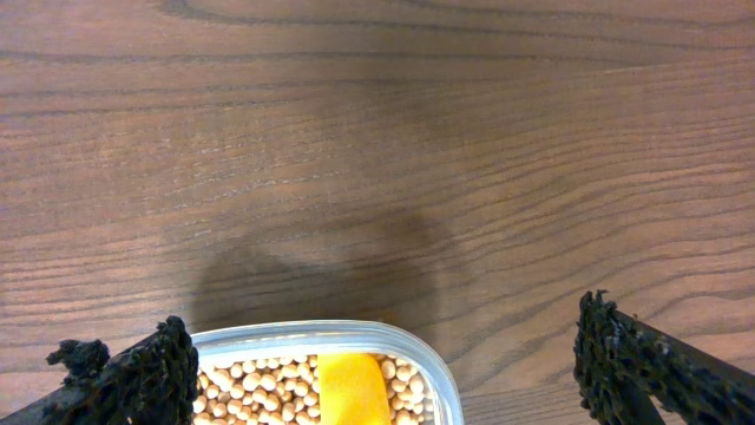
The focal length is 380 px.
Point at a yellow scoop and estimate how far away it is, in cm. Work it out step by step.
Location: (352, 384)
Endpoints: (321, 389), (385, 389)
Size in the image = 385 − 321 = 64 px
Real size ≈ 2.9 cm
Distance from the camera = focal length × real size / size in the image = 380 × 2.9 / 64 = 17.2 cm
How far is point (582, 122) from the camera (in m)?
0.244
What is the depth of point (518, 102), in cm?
24.2
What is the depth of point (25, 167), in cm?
22.3
